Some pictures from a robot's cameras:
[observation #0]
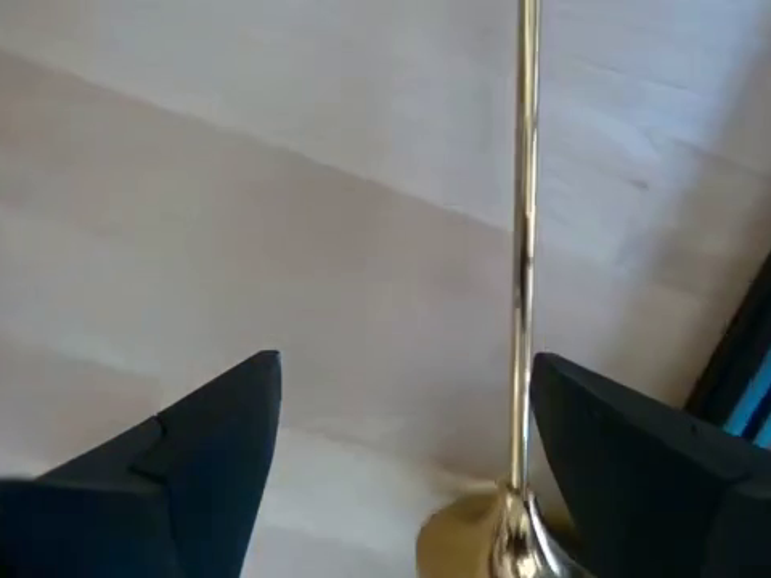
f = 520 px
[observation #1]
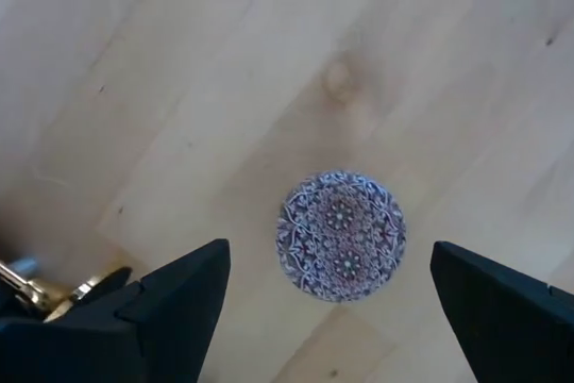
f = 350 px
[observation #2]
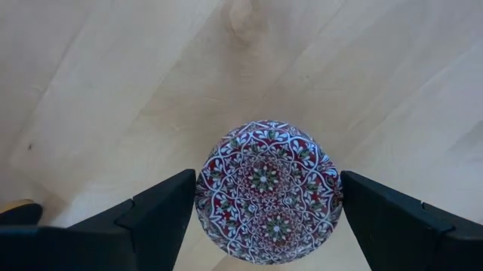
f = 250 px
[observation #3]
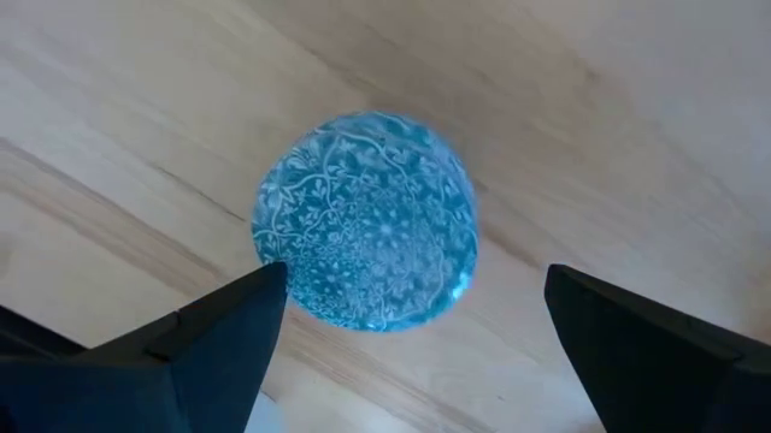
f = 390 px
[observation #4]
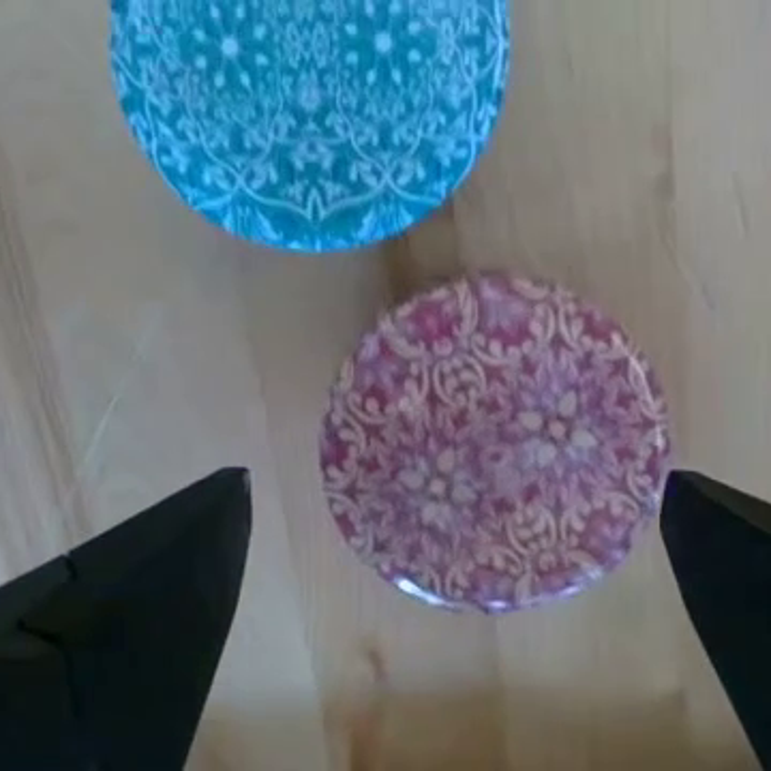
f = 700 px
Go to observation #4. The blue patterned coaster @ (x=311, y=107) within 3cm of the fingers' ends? no
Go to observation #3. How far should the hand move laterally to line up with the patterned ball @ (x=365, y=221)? left: 1.5cm
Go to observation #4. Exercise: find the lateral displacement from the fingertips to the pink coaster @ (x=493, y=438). right: 0.5cm
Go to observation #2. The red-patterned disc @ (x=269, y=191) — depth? approx. 9.9cm
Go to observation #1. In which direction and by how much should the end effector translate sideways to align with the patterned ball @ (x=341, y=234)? right: 1.0cm
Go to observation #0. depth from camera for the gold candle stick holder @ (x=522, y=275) approx. 17.9cm
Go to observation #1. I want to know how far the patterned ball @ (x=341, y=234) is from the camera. approx. 16.2cm
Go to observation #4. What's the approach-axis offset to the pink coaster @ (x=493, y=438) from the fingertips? approx. 0.9cm
